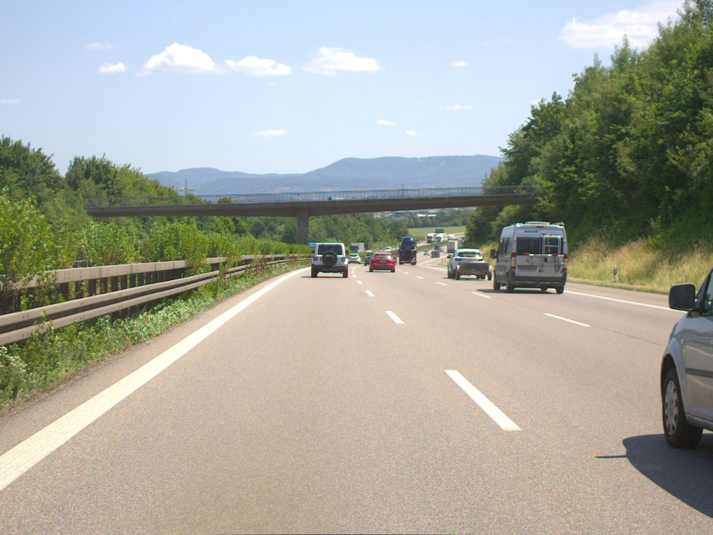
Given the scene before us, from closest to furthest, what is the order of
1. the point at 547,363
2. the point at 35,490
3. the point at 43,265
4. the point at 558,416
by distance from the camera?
the point at 35,490
the point at 558,416
the point at 43,265
the point at 547,363

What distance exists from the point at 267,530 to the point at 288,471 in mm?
2193

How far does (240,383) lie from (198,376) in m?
0.99

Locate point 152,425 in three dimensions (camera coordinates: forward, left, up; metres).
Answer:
(12.59, 1.69, -1.30)

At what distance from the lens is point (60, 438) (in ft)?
38.1

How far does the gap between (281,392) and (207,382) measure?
128cm

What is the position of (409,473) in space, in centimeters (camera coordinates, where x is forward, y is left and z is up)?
(1019, -35, -136)

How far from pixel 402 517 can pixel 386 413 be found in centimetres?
520

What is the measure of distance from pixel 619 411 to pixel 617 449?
2791 mm

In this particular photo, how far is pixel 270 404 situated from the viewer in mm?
14416

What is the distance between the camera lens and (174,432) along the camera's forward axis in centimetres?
1219

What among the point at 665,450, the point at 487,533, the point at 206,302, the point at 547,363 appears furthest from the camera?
the point at 206,302

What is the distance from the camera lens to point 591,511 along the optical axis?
883 cm

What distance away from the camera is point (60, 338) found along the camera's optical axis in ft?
53.2

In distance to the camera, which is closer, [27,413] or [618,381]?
[27,413]

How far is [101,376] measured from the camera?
1696 cm

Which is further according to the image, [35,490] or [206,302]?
[206,302]

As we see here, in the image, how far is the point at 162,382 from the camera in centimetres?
1634

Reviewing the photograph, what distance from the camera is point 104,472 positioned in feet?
32.8

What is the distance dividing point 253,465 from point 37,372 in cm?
472

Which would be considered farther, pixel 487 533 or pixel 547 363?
pixel 547 363

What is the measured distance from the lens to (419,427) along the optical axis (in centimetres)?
1273

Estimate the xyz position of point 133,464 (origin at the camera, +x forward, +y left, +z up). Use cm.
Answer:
(1047, 153, -135)
